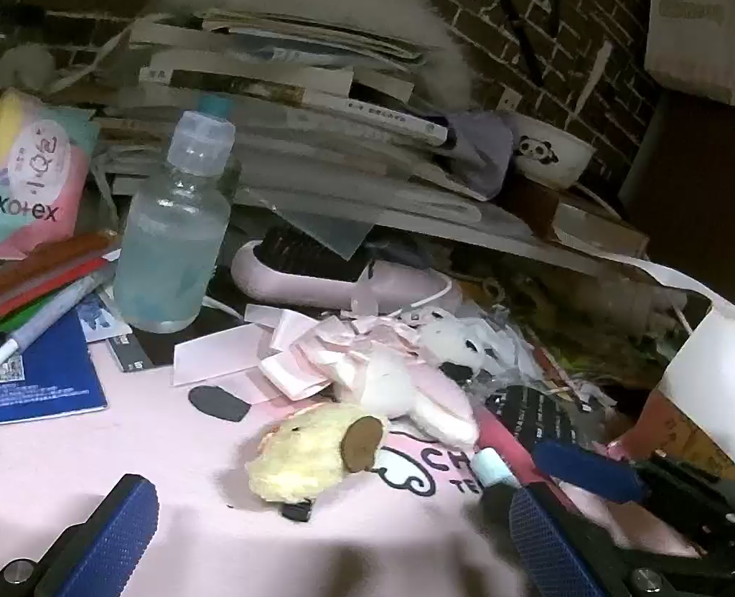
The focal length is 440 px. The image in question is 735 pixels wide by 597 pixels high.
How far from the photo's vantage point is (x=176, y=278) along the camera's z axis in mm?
188

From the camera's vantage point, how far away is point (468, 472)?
20.7 cm

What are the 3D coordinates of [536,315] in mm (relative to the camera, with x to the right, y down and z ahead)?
(187, 15, 464)

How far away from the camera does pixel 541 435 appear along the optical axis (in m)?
0.23

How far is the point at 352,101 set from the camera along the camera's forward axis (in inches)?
13.25

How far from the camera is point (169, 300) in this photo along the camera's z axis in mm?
192

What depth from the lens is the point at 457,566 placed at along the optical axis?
0.490ft

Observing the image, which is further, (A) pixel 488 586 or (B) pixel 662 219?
(B) pixel 662 219

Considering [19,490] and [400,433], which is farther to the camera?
[400,433]

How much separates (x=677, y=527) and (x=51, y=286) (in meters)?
0.31

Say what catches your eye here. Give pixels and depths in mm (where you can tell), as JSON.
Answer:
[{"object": "white paper bag", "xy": [725, 372]}, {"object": "clear bottle", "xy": [171, 241]}, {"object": "blue booklet", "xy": [43, 372], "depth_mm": 144}, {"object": "yellow plush clip", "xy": [315, 454], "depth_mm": 138}]

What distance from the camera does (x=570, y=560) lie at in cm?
7.4

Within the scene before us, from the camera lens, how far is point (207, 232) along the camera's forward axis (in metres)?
0.19

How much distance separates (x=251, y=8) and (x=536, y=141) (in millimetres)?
302

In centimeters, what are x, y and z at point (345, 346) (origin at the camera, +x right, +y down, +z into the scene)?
(-1.0, 2.2, 20.4)

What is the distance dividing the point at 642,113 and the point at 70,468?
1.08 metres

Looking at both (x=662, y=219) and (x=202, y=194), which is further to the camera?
(x=662, y=219)

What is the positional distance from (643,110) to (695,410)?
2.778 feet
